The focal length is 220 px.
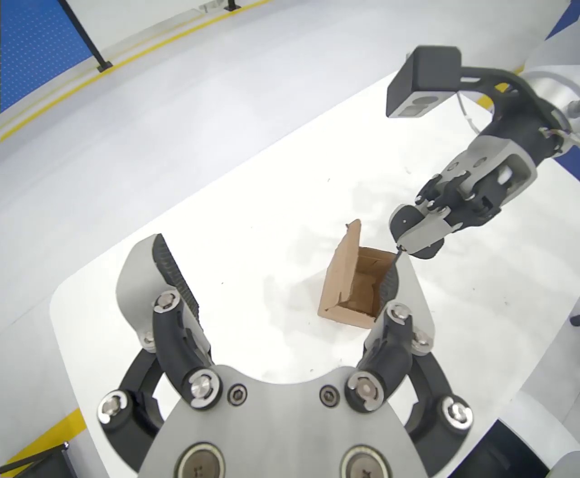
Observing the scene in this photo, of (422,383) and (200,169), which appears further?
(200,169)

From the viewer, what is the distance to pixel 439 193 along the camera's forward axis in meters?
0.214

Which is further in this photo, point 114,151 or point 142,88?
point 142,88

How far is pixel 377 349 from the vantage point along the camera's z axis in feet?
0.236

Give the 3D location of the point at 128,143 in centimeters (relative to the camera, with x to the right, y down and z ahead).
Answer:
(-108.4, -71.5, 147.5)

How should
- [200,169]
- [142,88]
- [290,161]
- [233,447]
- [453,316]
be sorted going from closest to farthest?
[233,447] → [453,316] → [290,161] → [200,169] → [142,88]

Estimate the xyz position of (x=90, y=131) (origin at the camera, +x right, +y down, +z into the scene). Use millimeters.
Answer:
(-1448, -853, 1543)

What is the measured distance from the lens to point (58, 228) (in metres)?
1.256

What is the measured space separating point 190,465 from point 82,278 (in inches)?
18.80

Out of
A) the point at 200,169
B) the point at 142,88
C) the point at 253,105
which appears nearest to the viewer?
the point at 200,169

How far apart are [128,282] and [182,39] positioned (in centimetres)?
288.4

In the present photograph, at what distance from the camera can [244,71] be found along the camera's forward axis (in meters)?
1.706

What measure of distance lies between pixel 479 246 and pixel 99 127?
228.9cm

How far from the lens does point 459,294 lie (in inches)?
13.07

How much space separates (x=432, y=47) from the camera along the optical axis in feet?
0.445

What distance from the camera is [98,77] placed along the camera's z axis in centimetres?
180.0

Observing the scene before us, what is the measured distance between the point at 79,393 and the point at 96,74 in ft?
8.947

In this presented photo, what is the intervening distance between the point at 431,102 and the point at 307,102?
164.9 cm

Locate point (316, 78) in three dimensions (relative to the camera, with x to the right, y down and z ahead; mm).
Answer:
(262, -1282, 1631)

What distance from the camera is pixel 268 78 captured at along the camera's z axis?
1657 millimetres

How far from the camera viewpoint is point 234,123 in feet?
4.900

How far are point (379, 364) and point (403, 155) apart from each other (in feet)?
1.587
